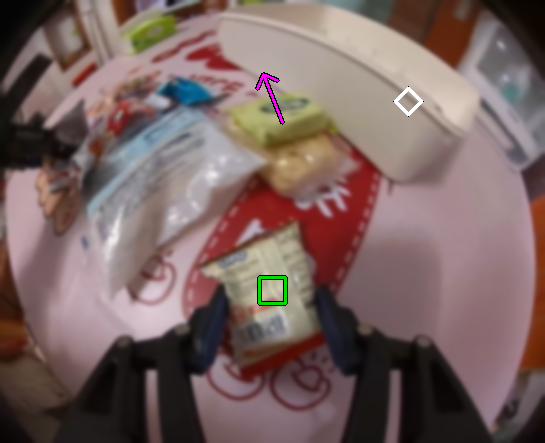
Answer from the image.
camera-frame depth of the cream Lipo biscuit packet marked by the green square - 11cm
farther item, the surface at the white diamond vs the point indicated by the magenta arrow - The point indicated by the magenta arrow
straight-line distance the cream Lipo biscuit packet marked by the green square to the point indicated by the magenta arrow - 23cm
